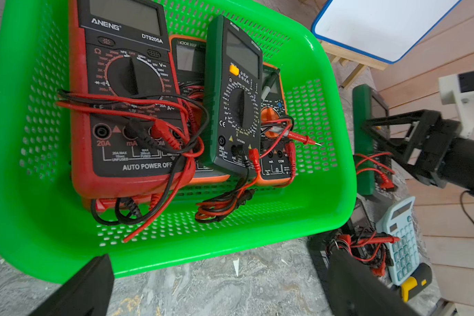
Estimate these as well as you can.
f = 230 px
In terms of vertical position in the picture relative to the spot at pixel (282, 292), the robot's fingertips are further up.
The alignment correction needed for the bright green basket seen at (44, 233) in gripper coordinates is 11 centimetres to the left and 3 centimetres down.
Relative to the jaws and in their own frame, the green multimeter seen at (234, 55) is 2 centimetres to the right, 4 centimetres up and 21 centimetres forward.
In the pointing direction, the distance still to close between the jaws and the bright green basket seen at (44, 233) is 4 centimetres.
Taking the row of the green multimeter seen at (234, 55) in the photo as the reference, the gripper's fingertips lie below it.
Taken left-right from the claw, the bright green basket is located 11 centimetres to the left.
